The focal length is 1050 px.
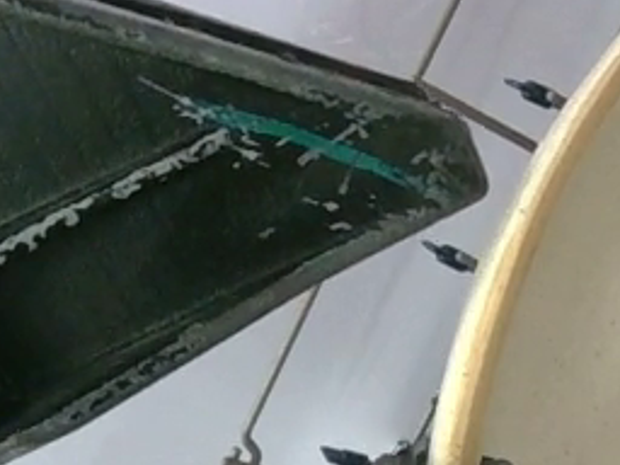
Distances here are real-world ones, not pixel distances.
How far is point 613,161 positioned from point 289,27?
1.354 feet

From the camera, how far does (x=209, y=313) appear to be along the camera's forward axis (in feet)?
0.48

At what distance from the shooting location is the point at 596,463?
142 mm

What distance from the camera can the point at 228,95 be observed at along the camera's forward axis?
0.14 meters

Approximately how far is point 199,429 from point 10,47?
19.89 inches

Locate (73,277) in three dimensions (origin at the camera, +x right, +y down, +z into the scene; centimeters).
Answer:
(-3.1, 0.7, 14.7)

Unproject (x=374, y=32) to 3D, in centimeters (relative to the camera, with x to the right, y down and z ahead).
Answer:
(3.5, -10.1, 55.4)

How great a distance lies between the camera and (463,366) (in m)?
0.12

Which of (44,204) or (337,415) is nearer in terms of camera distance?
(44,204)

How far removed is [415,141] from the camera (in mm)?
148

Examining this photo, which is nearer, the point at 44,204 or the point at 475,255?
the point at 44,204

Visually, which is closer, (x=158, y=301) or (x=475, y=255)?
(x=158, y=301)

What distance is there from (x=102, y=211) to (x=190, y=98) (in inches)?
0.75

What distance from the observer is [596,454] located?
142 mm

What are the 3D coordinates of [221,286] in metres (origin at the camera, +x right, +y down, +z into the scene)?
(-0.012, 0.008, 0.150)

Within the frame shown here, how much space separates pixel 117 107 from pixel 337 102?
29 millimetres

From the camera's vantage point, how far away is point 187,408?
24.31 inches

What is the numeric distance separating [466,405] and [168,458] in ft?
1.74

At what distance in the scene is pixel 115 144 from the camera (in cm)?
14.5

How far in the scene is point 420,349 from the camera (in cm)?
63.7

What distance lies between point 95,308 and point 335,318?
0.47 meters
